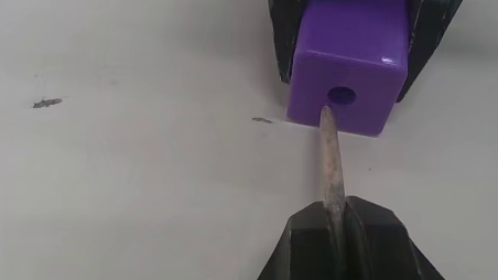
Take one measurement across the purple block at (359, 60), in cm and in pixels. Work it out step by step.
Physical span ≈ 2.9 cm
Edge pixels: (295, 49), (406, 69)
Span in pixels = √((406 − 295)² + (69 − 49)²) = 113 px
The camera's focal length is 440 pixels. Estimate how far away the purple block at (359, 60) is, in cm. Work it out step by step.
Distance from the camera = focal length × physical span ÷ span in pixels = 440 × 2.9 ÷ 113 = 11.3 cm
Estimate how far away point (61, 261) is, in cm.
10.3
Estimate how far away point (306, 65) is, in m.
0.111
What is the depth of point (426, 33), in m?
0.115
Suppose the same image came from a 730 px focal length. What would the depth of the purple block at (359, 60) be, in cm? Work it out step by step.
Distance from the camera = focal length × physical span ÷ span in pixels = 730 × 2.9 ÷ 113 = 18.7 cm
